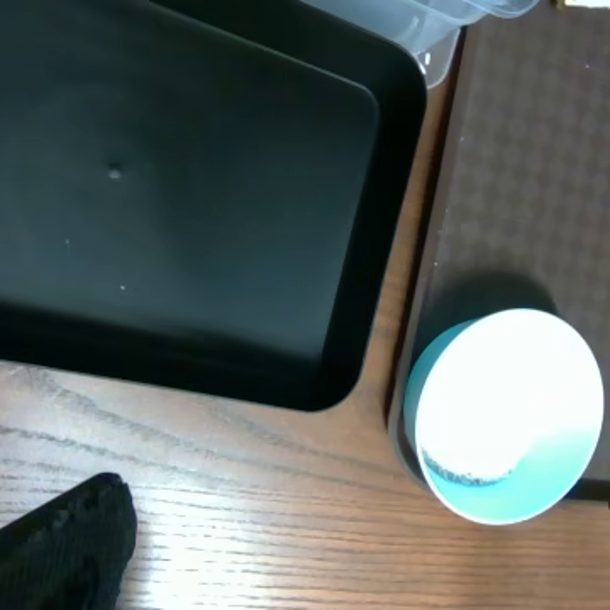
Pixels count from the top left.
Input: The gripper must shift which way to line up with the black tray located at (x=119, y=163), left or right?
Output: Hmm, left.
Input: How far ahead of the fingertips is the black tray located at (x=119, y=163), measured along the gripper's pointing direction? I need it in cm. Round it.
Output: I'd say 20 centimetres.
